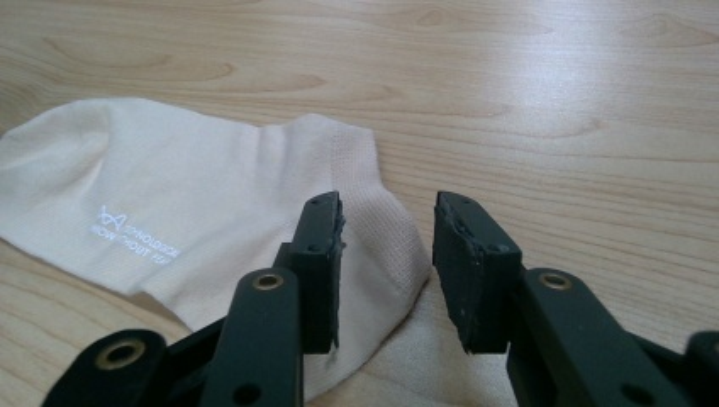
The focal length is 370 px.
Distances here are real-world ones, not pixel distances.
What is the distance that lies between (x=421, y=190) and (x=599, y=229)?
5.9 cm

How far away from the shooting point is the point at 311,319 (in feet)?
0.243

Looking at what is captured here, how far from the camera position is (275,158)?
15.0 cm

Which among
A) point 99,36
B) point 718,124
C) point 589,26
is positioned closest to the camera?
point 718,124

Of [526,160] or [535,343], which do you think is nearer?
[535,343]

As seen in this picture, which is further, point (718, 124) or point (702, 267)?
point (718, 124)

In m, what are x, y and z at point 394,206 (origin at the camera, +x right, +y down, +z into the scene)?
(0.011, 0.001, 0.116)

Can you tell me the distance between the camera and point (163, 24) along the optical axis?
8.61 inches

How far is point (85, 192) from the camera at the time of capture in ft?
0.501

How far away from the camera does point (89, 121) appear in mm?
170

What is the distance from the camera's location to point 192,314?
0.345 ft

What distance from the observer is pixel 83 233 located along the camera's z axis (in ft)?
0.463

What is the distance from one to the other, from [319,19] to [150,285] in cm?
15.9

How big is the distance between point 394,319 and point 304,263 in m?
0.050

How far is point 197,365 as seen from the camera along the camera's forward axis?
0.065 m

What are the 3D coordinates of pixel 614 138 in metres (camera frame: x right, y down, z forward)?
(0.096, -0.024, 0.137)

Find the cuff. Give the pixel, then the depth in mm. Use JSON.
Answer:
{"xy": [373, 221], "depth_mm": 111}

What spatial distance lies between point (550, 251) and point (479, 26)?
0.404 ft
